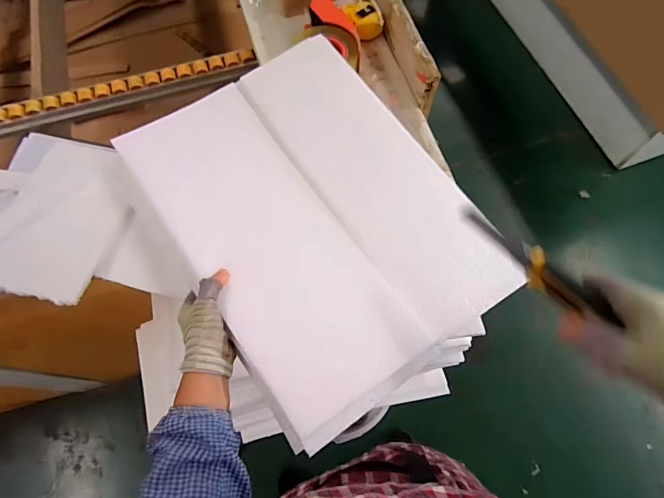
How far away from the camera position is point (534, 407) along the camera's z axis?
1309 millimetres

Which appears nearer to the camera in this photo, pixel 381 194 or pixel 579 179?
pixel 381 194

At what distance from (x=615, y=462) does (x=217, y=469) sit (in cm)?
129.6

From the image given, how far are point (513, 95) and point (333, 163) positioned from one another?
1491 millimetres

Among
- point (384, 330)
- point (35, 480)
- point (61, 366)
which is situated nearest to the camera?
point (384, 330)

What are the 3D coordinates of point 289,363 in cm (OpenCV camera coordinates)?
(-4.6, 12.6, 45.4)

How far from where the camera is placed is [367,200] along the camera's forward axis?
556 millimetres

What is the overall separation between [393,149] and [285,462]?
1038 millimetres

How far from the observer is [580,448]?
123.6 cm

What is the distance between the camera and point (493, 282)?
0.49m

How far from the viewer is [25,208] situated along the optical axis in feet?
2.12

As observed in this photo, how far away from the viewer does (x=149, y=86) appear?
0.76 m

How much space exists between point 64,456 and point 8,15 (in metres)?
1.73

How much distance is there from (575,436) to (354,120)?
123.0 cm

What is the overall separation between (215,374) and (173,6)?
5.486 ft

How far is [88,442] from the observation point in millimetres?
1317

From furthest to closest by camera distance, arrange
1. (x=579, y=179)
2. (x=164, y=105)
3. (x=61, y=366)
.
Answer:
(x=579, y=179)
(x=61, y=366)
(x=164, y=105)

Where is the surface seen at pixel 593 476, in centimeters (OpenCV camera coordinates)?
(77.4, 67.2, 119.6)

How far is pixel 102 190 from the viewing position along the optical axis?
0.65 metres

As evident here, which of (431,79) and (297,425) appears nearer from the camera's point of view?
(297,425)

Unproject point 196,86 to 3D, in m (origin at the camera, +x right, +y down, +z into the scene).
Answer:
(-0.251, -0.303, 0.766)

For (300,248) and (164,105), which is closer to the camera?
(300,248)

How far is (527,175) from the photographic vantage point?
1770 mm
